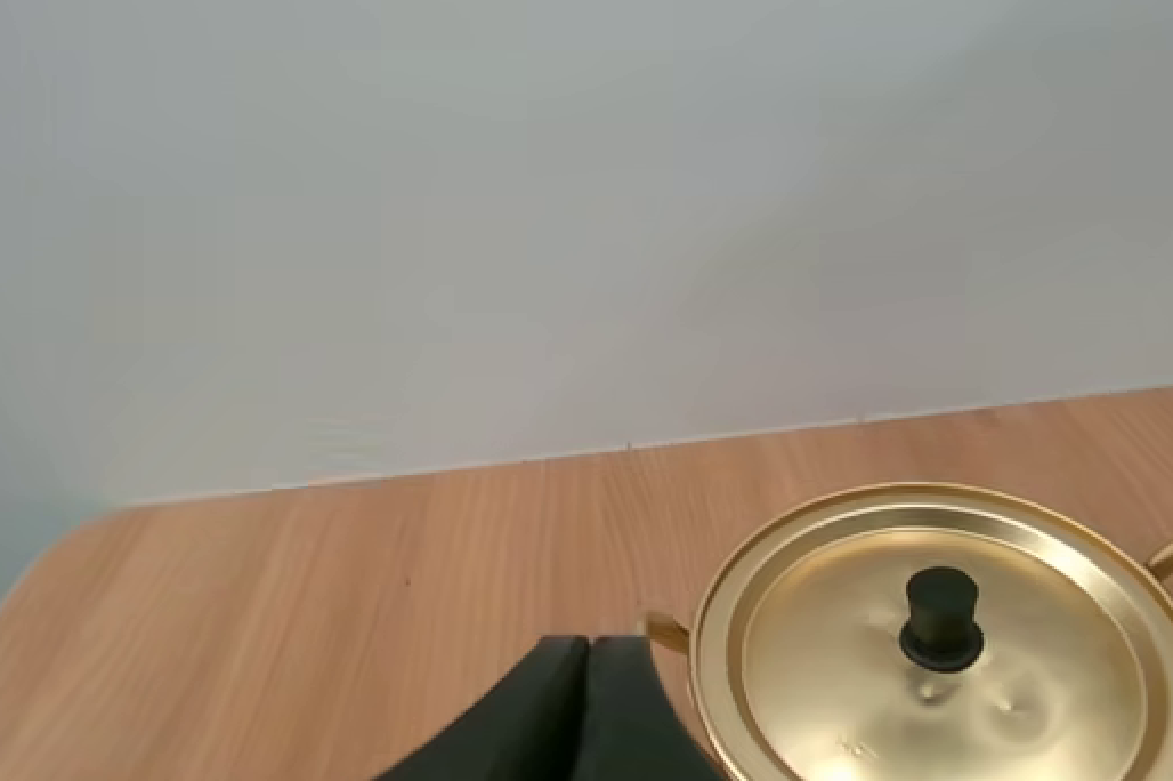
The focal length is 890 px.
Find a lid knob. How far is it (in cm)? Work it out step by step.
Position in the image: (939, 635)
Endpoints: (941, 567), (941, 670)
Size in the image = 670 - 567 = 103 px
True size ~ 3.3 cm
Depth = focal length * true size / size in the image = 890 * 3.3 / 103 = 28.5 cm
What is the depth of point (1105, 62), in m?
0.413
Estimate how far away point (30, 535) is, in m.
0.526
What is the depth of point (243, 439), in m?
0.500
